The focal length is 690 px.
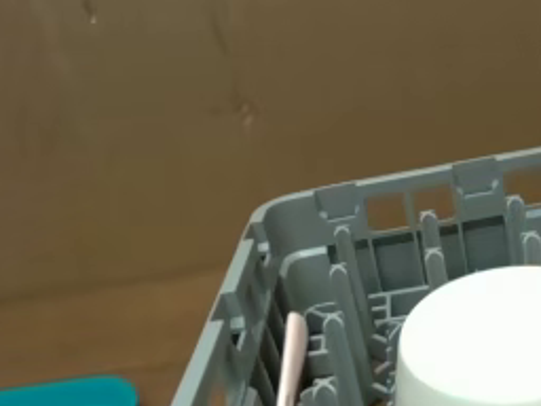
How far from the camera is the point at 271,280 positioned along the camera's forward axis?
17.80 inches

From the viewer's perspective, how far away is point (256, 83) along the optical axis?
1.959 feet

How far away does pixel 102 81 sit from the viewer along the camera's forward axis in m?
0.621

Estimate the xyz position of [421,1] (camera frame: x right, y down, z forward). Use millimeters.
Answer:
(121, -160, 550)

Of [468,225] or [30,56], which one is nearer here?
[468,225]

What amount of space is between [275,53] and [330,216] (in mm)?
173

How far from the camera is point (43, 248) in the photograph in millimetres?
697

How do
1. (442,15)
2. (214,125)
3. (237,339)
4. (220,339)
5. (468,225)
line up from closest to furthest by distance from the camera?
1. (220,339)
2. (237,339)
3. (468,225)
4. (442,15)
5. (214,125)

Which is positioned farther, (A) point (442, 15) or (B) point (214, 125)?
(B) point (214, 125)

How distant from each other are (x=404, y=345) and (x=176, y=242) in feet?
1.327

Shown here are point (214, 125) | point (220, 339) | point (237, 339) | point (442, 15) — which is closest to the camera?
point (220, 339)

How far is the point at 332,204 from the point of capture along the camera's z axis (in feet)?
1.559

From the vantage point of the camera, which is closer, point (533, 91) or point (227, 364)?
point (227, 364)

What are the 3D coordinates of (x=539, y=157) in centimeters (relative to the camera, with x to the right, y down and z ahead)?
(18.5, -3.2, 45.6)

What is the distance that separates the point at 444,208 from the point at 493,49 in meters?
0.162

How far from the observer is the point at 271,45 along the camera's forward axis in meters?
0.584

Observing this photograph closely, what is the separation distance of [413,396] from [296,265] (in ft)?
0.698

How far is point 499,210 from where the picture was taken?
1.497ft

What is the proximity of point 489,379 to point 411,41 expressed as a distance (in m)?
0.365

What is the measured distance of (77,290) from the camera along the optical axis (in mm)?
698

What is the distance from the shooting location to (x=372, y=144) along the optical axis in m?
0.599

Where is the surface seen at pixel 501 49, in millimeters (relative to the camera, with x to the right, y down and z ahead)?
(189, -125, 551)

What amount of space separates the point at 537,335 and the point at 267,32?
1.250 feet
